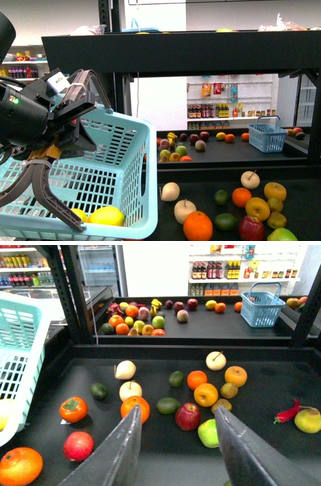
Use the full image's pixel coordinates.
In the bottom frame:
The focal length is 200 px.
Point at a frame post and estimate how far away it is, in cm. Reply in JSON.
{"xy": [71, 295], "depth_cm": 87.7}
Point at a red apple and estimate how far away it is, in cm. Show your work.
Location: (188, 416)
Endpoints: (188, 402), (188, 431)
Size in pixels = 431 - 402 = 29 px
Actual size ≈ 8.9 cm
Depth = focal length × actual size / size in pixels = 200 × 8.9 / 29 = 61.4 cm
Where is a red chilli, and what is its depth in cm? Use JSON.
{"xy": [287, 413], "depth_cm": 66.2}
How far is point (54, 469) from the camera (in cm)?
55.1
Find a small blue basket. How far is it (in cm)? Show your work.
Location: (261, 310)
Endpoints: (242, 305), (285, 305)
Size in pixels = 285 - 242 = 43 px
Actual size ≈ 27.5 cm
Depth = focal length × actual size / size in pixels = 200 × 27.5 / 43 = 127.9 cm
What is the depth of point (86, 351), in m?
0.990
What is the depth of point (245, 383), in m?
0.837
